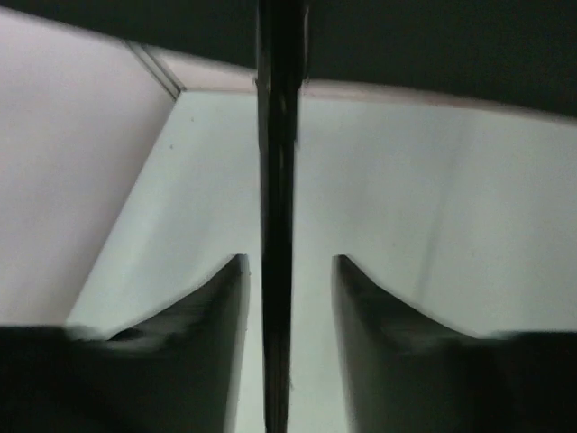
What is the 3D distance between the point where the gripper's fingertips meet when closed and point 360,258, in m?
0.43

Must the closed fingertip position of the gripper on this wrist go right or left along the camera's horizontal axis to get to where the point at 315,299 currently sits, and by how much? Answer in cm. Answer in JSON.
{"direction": "right", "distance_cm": 3.9}

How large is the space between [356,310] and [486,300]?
45.5 cm

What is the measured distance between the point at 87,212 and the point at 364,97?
1.834 feet

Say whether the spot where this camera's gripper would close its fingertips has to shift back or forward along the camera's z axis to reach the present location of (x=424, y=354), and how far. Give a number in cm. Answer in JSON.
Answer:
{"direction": "back", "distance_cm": 9.3}

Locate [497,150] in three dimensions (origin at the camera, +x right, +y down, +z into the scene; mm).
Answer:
(300, -95, 553)

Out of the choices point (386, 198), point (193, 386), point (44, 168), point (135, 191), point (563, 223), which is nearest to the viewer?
point (193, 386)

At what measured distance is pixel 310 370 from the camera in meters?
0.52

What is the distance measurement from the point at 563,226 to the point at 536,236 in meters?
0.03

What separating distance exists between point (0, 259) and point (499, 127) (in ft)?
2.63

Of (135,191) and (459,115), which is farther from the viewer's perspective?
(135,191)

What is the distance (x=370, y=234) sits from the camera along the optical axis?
0.57m

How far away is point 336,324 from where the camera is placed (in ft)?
1.74

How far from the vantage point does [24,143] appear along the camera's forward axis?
0.62m

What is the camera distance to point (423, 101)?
0.63 m

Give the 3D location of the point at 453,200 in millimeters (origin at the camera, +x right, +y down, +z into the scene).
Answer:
(232, -22, 545)

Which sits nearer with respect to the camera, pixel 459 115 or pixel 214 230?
pixel 459 115

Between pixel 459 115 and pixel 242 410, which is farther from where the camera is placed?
pixel 459 115

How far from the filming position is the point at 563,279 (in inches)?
18.00

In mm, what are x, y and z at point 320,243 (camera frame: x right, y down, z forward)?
(49, 41, 592)

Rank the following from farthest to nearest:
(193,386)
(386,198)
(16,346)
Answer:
1. (386,198)
2. (193,386)
3. (16,346)

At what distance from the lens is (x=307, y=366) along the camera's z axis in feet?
1.72

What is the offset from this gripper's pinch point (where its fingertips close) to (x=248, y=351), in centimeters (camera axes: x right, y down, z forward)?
(-5.9, 17.9, 41.5)

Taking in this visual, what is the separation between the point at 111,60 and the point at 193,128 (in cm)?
19.3

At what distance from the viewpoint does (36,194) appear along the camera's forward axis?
654 millimetres

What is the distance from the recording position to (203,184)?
2.389ft

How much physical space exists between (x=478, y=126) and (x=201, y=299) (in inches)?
23.28
